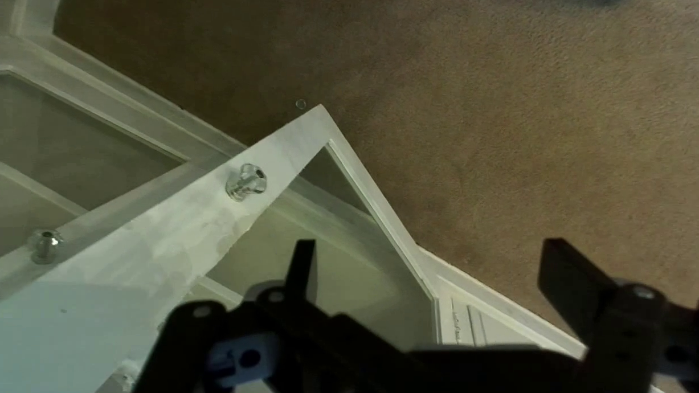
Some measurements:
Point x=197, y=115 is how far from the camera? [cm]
The z-distance from the camera to point x=197, y=115 is 92.7 centimetres.
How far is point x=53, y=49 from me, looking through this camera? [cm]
The camera sees point x=53, y=49 at a depth of 87.0 centimetres.
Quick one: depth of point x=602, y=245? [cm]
From where the picture was taken, point x=602, y=245 is about 89.8 centimetres away.
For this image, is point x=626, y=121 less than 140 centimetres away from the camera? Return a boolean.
true
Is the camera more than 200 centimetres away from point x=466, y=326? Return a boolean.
false
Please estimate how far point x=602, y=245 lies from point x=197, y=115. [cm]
Straight-line distance, point x=602, y=245 to point x=197, y=115: 92.6 centimetres.
